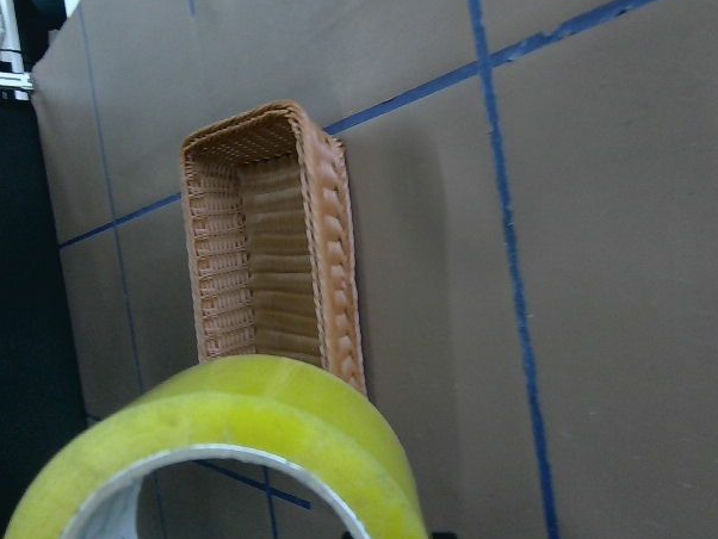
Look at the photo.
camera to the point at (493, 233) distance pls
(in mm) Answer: It's roughly 406 millimeters from the lens.
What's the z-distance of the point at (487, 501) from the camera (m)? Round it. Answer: About 0.44 meters.
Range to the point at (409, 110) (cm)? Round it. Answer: Maybe 45 centimeters.
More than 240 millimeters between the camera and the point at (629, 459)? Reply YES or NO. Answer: YES
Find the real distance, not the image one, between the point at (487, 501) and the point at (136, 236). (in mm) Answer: ~722 millimeters
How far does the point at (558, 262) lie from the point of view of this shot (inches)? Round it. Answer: Roughly 15 inches.
